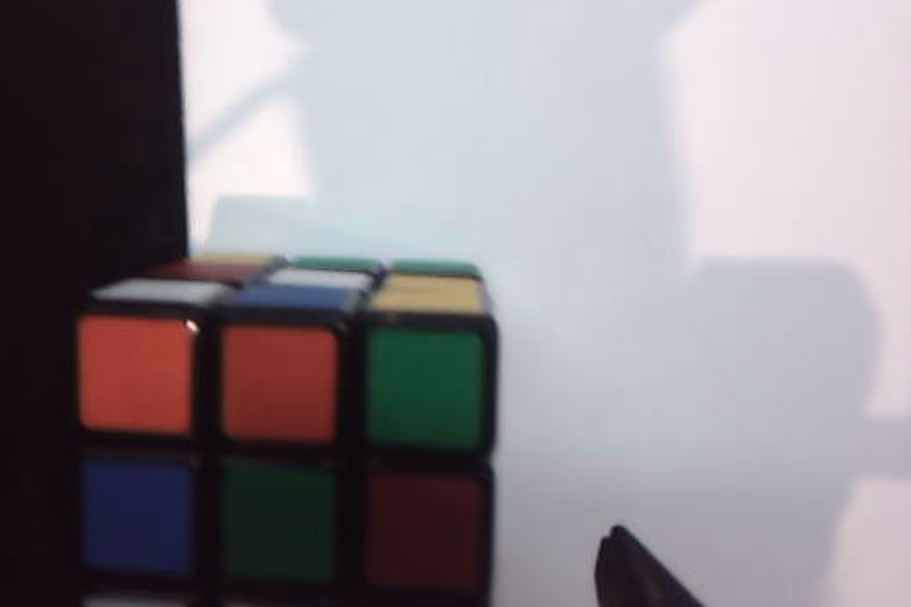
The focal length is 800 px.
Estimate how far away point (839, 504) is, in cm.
16.0
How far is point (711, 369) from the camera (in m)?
0.159
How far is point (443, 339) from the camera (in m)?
0.102
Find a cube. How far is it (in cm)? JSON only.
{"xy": [429, 520], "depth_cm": 10.4}
